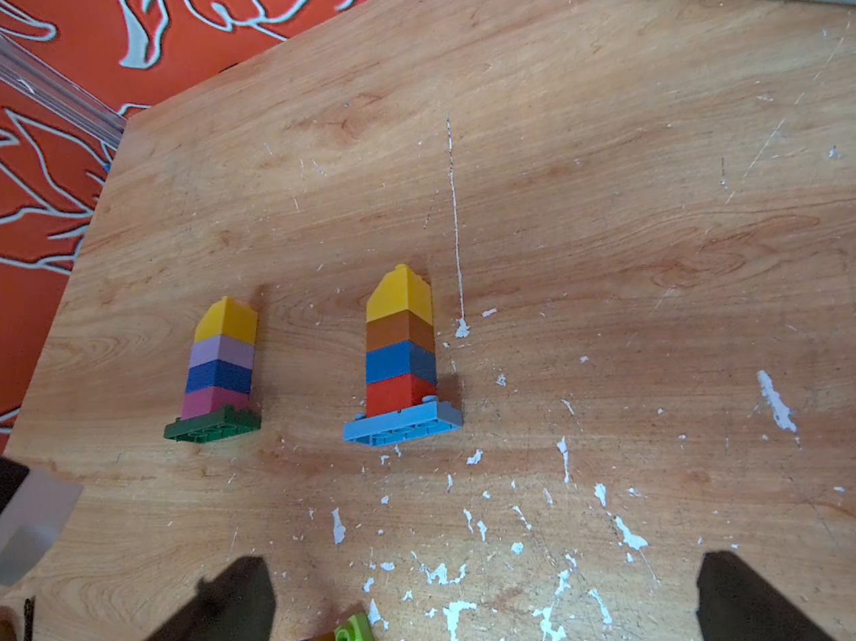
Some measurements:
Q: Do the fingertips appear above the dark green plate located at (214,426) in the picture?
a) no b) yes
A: a) no
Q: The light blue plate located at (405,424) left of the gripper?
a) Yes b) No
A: a) Yes
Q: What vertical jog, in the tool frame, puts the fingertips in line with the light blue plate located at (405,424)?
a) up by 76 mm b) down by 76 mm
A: b) down by 76 mm
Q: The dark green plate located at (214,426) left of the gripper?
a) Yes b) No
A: a) Yes
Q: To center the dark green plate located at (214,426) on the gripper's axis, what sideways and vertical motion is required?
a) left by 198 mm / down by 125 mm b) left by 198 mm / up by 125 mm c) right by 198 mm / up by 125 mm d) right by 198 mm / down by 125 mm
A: a) left by 198 mm / down by 125 mm
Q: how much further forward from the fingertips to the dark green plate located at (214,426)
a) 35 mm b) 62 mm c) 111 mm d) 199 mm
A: d) 199 mm
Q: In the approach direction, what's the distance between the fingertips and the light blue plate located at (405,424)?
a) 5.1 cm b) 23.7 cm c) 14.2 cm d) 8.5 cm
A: c) 14.2 cm
